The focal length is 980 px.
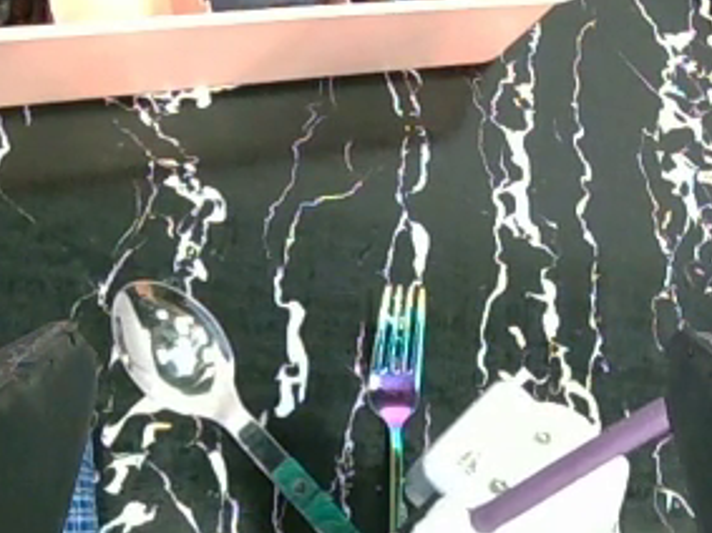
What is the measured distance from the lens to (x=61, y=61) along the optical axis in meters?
0.40

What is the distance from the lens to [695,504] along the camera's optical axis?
0.14 meters

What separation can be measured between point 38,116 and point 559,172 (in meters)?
0.26

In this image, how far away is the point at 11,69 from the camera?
39.7 centimetres

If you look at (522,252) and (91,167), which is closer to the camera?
(91,167)

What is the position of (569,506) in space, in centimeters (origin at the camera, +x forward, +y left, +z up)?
(25.6, -5.6, -6.2)

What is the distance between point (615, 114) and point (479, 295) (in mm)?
136

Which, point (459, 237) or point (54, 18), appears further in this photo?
point (459, 237)

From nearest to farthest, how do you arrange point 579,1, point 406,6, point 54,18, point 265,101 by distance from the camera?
point 54,18, point 406,6, point 265,101, point 579,1

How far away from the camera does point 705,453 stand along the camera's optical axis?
0.438ft

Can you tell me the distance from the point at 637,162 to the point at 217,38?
242mm

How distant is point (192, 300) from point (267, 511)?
0.10 m

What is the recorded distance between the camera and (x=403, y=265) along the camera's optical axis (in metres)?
0.47

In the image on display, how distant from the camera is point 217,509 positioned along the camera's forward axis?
41.7 cm

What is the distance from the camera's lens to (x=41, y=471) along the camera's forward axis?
12.9 centimetres

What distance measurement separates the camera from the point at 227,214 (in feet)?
1.49

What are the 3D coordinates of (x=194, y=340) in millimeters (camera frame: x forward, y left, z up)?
(414, 67, -31)

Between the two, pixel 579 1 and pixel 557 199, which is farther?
pixel 579 1

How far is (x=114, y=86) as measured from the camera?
437 mm

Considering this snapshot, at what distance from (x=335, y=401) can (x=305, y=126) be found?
133mm

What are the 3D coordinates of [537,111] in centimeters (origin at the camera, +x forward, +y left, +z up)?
(51.3, -9.6, 8.2)

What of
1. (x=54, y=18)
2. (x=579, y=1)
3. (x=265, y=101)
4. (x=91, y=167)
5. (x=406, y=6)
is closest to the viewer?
(x=54, y=18)

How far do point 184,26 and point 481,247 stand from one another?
183 millimetres
